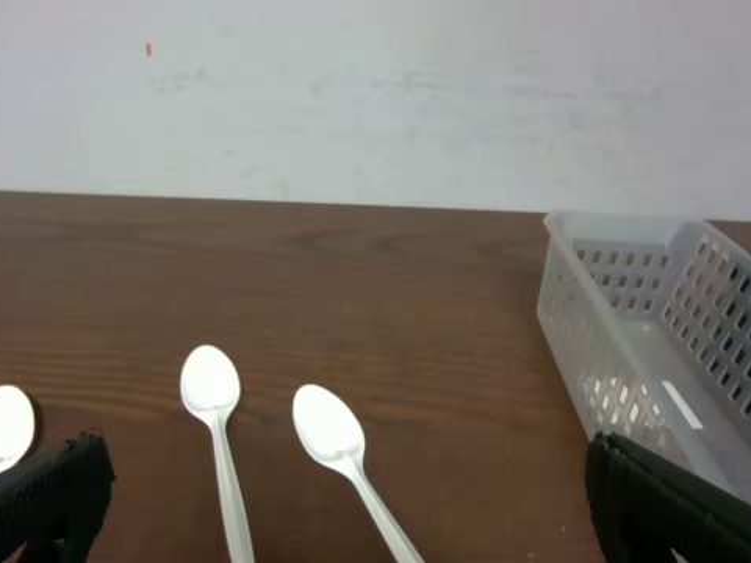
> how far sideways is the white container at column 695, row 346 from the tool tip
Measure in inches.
10.0 in to the right
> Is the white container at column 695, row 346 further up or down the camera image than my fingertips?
up
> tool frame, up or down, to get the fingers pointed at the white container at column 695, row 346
down
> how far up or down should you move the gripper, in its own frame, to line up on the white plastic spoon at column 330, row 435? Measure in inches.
5.8 in down
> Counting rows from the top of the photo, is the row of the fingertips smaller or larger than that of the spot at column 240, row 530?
smaller
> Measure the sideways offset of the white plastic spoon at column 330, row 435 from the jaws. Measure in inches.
0.3 in to the left
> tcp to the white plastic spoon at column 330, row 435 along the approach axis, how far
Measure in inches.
6.5 in
